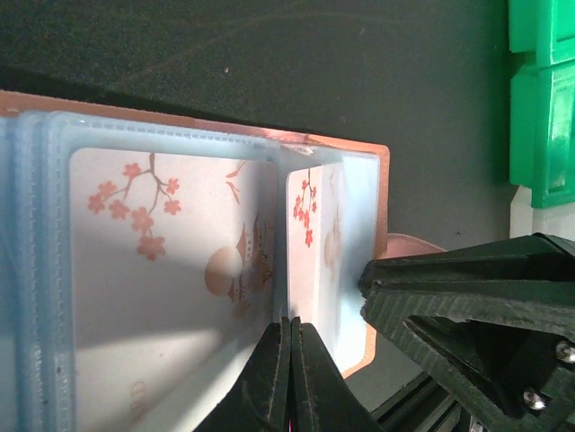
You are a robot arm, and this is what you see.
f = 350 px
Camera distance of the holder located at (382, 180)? Roughly 15.2 cm.
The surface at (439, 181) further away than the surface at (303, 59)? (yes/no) Yes.
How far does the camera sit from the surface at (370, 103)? Roughly 15.0 cm.
